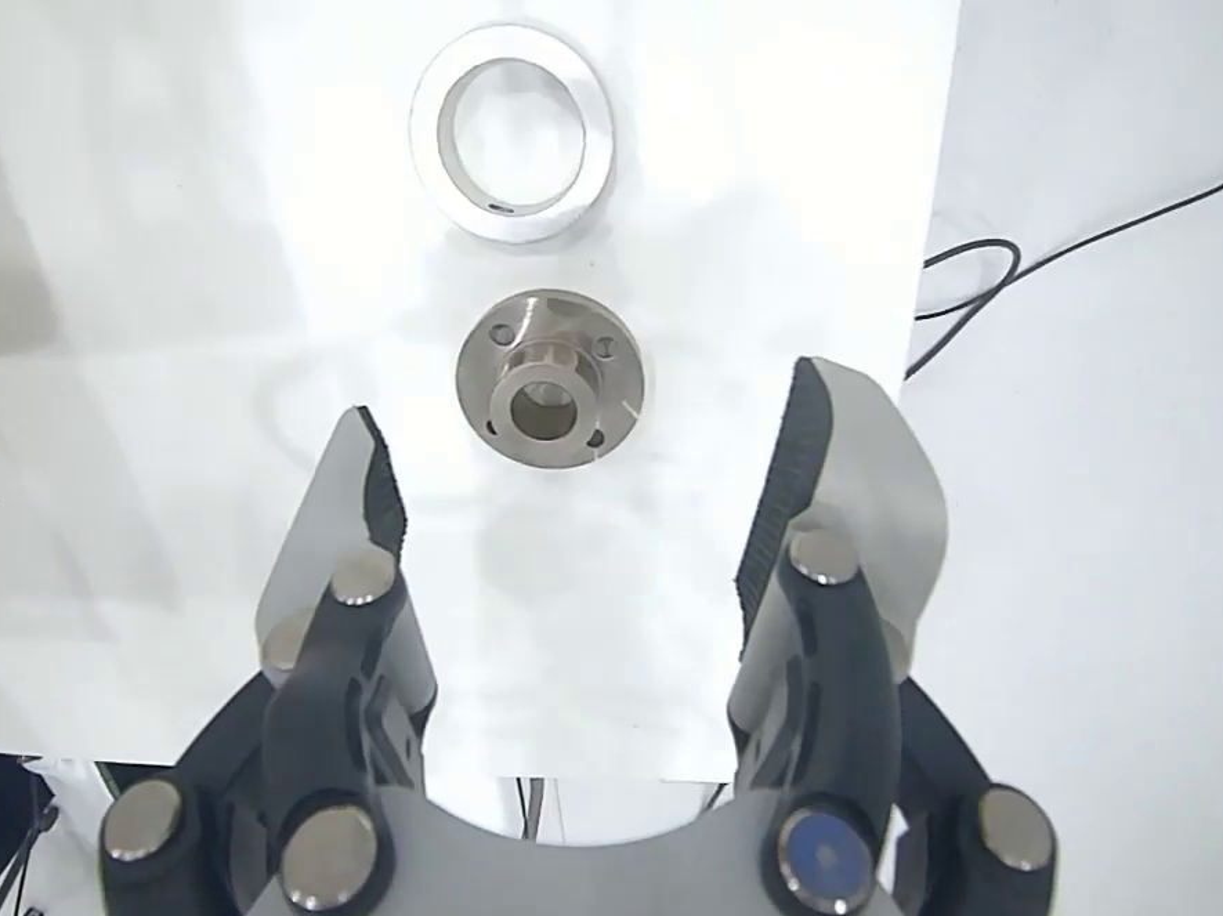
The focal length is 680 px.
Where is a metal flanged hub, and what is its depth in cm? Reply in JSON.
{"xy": [554, 377], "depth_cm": 19.0}
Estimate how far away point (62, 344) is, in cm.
21.4
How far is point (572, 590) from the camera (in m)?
0.250
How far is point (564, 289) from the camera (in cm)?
19.7
